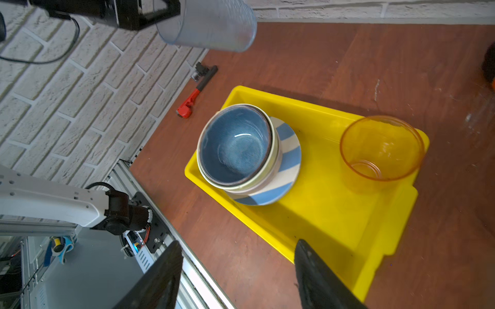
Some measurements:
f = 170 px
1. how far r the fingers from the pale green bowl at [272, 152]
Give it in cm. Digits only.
19.9
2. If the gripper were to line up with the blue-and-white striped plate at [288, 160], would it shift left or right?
right
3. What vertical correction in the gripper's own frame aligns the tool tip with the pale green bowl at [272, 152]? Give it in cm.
4.0 down
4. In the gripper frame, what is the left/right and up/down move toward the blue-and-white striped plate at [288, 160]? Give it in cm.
11.0 to the right, then 9.4 down
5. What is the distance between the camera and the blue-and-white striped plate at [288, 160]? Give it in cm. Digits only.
36.6
